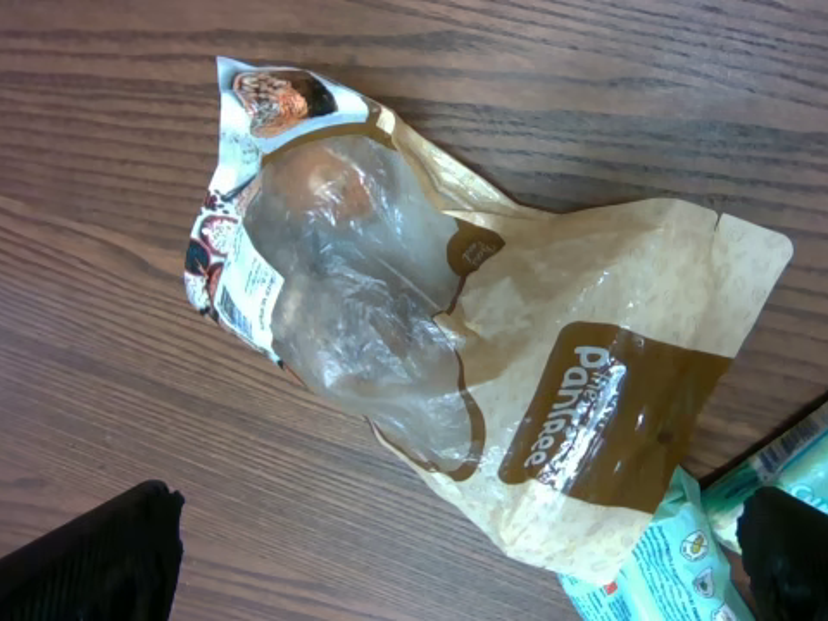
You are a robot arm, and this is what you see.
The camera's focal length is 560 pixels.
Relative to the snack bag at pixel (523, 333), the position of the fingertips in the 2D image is lower.
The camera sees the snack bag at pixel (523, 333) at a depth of 0.18 m.
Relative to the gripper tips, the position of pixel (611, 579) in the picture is lower.
